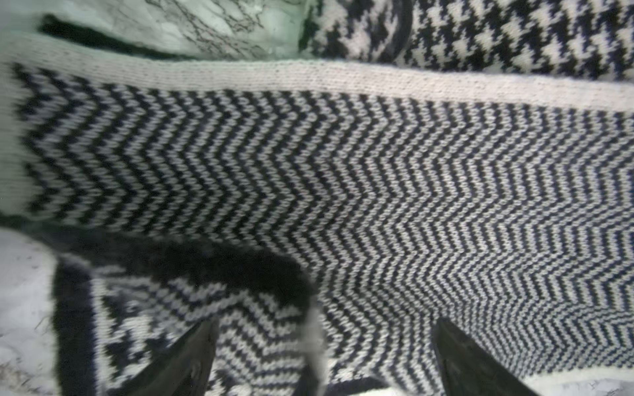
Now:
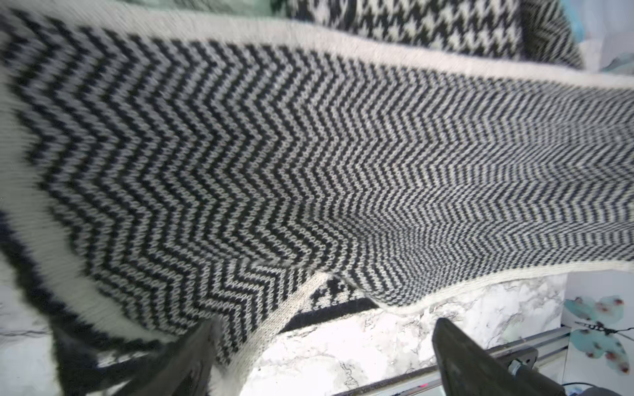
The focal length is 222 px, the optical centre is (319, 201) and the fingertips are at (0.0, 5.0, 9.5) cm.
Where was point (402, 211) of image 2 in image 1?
[456, 279]
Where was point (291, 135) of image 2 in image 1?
[311, 193]
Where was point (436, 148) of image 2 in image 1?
[508, 204]
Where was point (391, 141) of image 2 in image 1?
[448, 195]
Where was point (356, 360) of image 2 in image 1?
out of view
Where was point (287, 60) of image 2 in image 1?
[309, 107]
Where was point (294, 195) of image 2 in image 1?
[313, 260]
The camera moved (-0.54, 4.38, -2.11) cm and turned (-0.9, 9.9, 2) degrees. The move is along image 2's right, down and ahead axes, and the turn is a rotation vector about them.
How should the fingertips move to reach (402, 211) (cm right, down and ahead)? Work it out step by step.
Match in image 1: (456, 279)
Lens distortion: small
Without the rotation = (456, 279) rotated by (0.9, -9.9, -2) degrees = (409, 265)
Shift in y = 265 - 211 = 54 px
Pixels from centre = 265 - 201 = 64 px
Depth = (focal length · move down - pixels from centre · move ahead) / shift = (222 · 4.38 - 64 · (-2.11)) / 54 = (972.36 - (-135.04)) / 54 = 1107.4 / 54 = 20.5 cm
Right of the camera ≈ 7.6 cm
Down from the camera ≈ 0.8 cm
Offset = (right, down, depth) - fingertips = (7.6, 0.8, 20.5) - (0.0, 5.0, 9.5) = (7.6, -4.2, 11.0) cm
Between the fingers? no
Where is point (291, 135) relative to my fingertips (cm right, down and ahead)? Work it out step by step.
Match in image 1: (311, 193)
Lens distortion: small
Without the rotation = (311, 193) rotated by (0.9, -9.9, -2) degrees = (272, 190)
Shift in y = 190 - 135 = 55 px
Pixels from centre = 190 - 201 = -11 px
Depth = (focal length · move down - pixels from centre · move ahead) / shift = (222 · 4.38 - (-11) · (-2.11)) / 55 = (972.36 - 23.21) / 55 = 949.15 / 55 = 17.3 cm
Right of the camera ≈ -2.2 cm
Down from the camera ≈ -4.9 cm
Offset = (right, down, depth) - fingertips = (-2.2, -4.9, 17.3) - (0.0, 5.0, 9.5) = (-2.2, -9.9, 7.8) cm
Between the fingers? no
